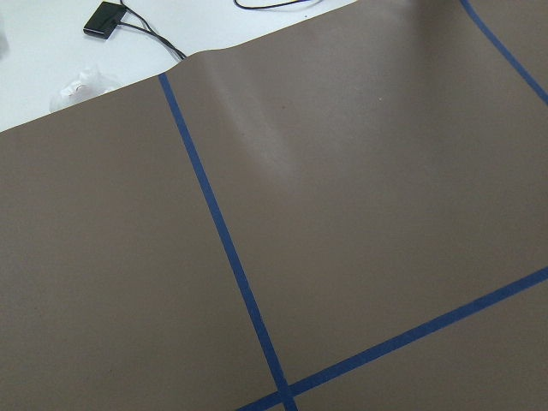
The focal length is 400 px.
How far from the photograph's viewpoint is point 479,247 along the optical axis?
393 mm

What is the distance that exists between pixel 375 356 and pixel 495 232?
0.572 feet

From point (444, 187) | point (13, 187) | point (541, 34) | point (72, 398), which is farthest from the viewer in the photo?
point (541, 34)

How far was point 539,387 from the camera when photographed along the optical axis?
0.342 meters

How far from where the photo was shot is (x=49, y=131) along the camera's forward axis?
485 mm

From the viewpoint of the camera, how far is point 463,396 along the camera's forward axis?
1.128 ft

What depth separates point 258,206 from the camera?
427mm

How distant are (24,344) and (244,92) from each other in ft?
1.177

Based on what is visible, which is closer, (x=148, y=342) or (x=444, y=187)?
(x=148, y=342)

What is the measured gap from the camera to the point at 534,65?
0.474 metres

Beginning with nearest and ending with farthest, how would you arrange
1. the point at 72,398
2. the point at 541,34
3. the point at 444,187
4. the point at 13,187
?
1. the point at 72,398
2. the point at 444,187
3. the point at 13,187
4. the point at 541,34

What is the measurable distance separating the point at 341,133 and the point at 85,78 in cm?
43.5

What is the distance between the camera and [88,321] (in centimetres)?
39.2

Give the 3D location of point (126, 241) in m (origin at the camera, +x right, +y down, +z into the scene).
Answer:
(-0.157, 0.037, 0.422)

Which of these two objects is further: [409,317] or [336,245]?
[336,245]

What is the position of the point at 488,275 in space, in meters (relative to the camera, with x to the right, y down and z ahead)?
(0.207, 0.066, 0.382)

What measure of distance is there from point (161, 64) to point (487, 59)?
47.9 centimetres

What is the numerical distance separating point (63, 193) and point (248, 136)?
0.220 m

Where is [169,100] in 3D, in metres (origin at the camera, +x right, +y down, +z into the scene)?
(-0.128, -0.131, 0.490)

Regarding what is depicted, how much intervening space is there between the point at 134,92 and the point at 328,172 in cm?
26.5

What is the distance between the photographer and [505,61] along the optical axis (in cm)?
47.9

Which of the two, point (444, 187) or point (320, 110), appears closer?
point (444, 187)

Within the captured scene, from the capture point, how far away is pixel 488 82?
0.468 meters
